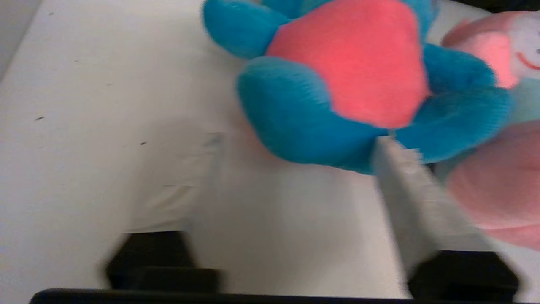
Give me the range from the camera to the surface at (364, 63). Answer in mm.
Around 148mm.
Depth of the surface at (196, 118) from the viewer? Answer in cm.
I'd estimate 17.9cm.
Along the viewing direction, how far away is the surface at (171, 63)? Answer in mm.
Depth: 199mm.
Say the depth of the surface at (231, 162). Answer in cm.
Somewhere near 17.0cm.
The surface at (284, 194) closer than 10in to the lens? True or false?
True.
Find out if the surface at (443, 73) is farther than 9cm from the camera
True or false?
True.
